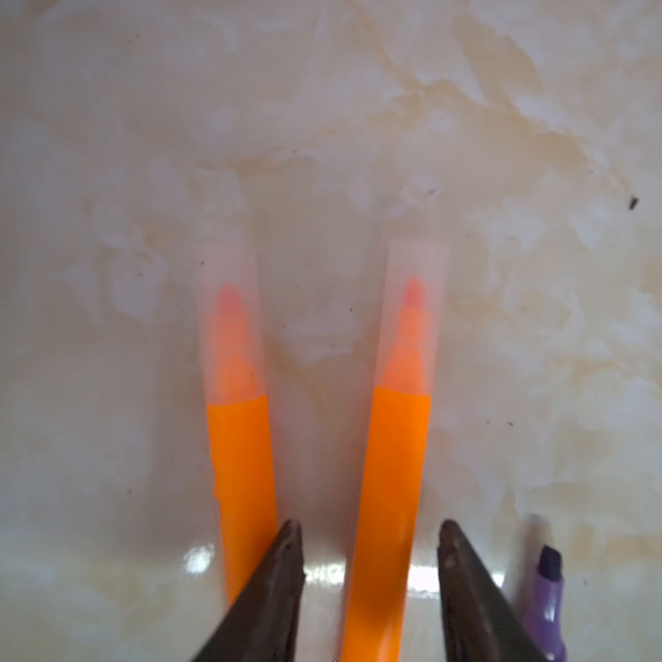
The orange pen at <412, 302>: nearer than 30mm to the end effector's fingertips? Reply YES or NO. NO
The purple marker pen at <542, 617>: nearer than 30mm to the end effector's fingertips? Reply YES or NO. NO
